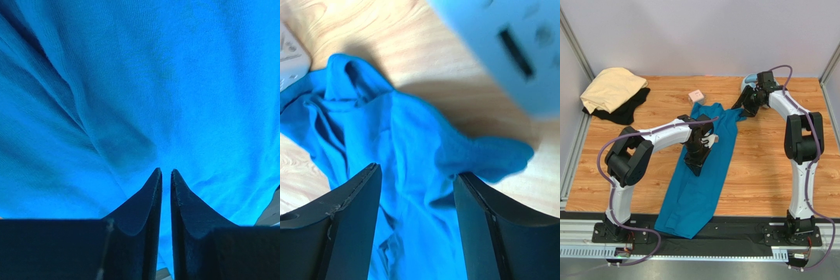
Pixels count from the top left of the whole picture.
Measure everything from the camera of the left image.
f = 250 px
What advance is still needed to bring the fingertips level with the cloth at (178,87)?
0.019 meters
